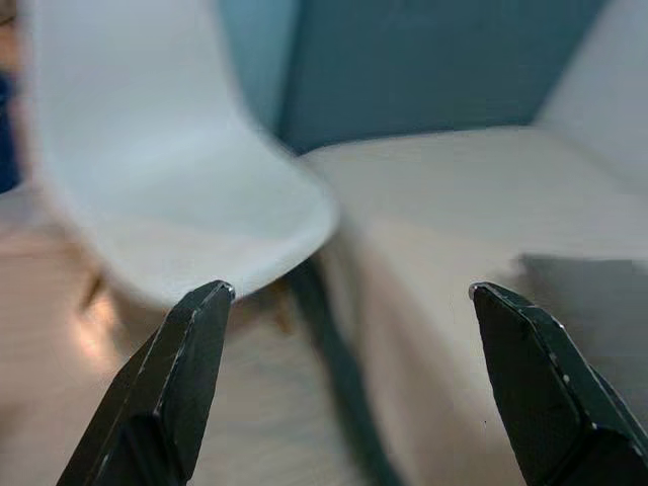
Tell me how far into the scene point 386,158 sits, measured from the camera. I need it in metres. Around 0.958m.
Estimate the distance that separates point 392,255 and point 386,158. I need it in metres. Around 0.296m.
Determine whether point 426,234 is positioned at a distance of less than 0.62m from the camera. No.
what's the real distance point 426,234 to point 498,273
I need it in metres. Around 0.148m.
